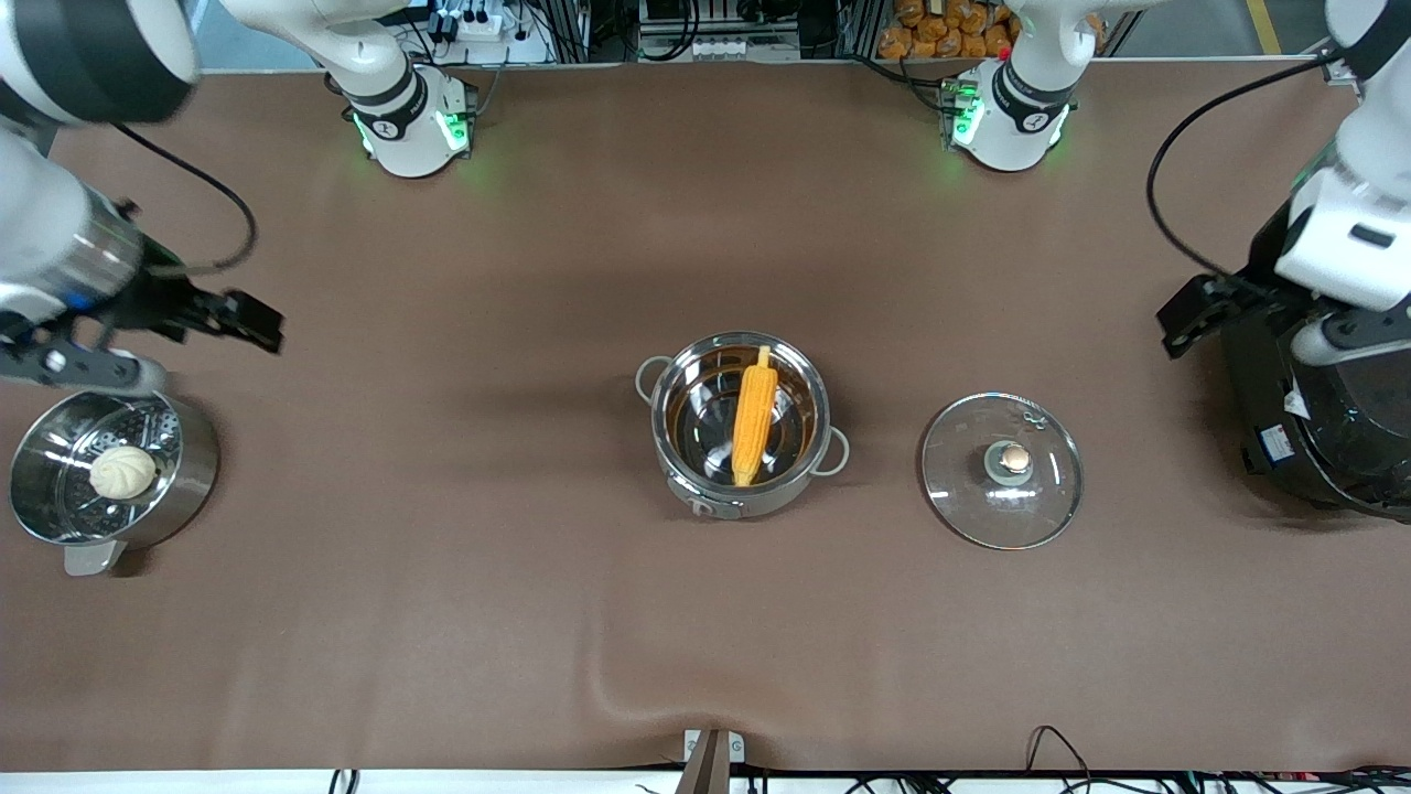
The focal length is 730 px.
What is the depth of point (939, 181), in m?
1.259
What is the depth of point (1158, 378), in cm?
112.2
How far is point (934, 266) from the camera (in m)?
1.195
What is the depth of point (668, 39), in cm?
216.3
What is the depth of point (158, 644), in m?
1.008
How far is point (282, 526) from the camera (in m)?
1.072
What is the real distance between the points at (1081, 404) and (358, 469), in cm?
110.2
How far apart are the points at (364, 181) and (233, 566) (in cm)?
67.0
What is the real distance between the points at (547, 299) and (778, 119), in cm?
52.1
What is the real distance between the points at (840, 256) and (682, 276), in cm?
26.4
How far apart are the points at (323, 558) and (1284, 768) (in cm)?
132.2
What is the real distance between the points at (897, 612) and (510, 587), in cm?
54.5
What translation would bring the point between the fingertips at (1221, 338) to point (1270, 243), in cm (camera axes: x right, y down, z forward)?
-5.2, -5.7, -12.1
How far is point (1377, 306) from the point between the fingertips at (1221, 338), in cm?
20.7
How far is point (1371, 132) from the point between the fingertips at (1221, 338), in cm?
24.7
